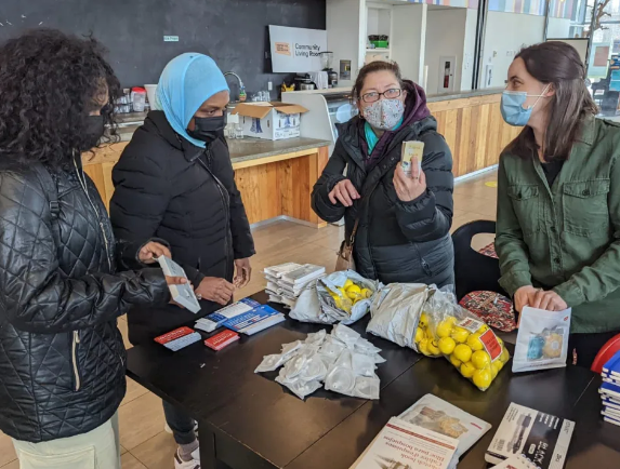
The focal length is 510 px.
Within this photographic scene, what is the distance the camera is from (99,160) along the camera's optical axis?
3527 millimetres

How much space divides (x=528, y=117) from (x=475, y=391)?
89 centimetres

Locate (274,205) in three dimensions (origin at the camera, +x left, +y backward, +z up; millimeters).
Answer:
(359, -5150, 290)

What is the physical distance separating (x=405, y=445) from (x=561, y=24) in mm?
10793

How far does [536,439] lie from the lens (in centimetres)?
113

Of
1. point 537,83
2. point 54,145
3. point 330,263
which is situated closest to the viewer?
point 54,145

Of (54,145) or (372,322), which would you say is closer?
(54,145)

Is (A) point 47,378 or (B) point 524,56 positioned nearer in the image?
(A) point 47,378

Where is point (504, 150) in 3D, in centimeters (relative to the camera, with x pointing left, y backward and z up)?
(-66, -175, 29)

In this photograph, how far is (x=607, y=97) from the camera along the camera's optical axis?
991cm

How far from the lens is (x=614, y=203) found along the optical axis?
1.52 m

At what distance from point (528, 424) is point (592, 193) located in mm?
746

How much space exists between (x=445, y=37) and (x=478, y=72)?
73cm

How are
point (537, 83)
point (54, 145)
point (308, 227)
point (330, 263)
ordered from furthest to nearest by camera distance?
1. point (308, 227)
2. point (330, 263)
3. point (537, 83)
4. point (54, 145)

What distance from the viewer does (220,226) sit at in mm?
1884

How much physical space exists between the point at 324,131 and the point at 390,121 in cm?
293

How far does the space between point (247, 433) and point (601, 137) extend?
1.30 metres

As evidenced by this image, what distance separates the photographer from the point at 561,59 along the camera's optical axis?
5.05 feet

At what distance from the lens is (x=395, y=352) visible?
1.48 m

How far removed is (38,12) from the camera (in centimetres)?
372

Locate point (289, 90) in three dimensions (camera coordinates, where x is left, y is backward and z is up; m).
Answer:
(0.22, -5.56, 1.58)

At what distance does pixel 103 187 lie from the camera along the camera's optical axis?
3584 millimetres
